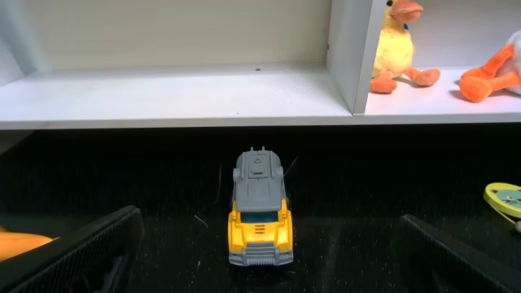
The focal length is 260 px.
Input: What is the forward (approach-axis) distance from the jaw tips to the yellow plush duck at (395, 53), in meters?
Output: 0.286 meters
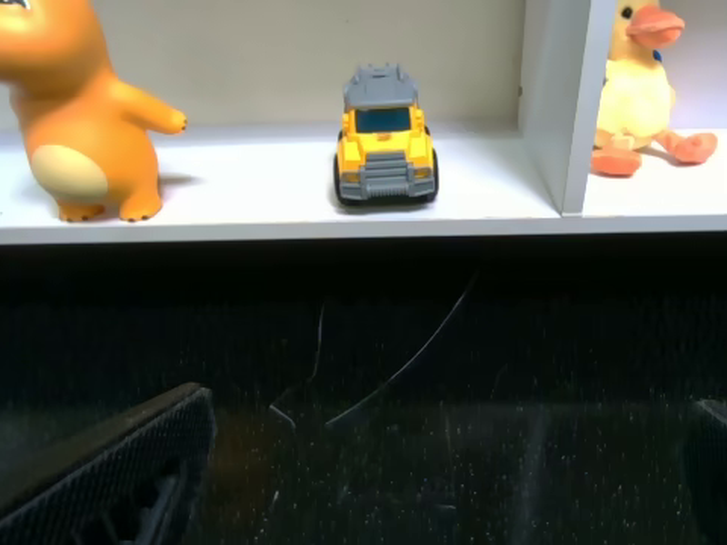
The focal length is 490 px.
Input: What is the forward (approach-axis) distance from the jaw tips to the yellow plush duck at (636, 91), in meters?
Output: 0.294 meters
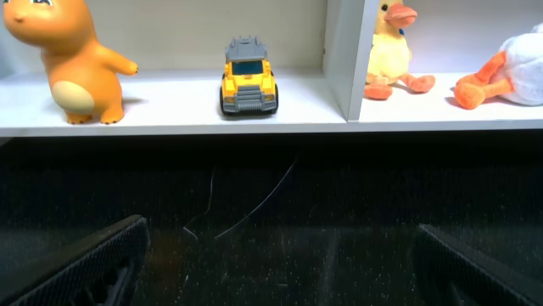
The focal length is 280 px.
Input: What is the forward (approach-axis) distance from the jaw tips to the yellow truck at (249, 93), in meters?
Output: 0.208 meters
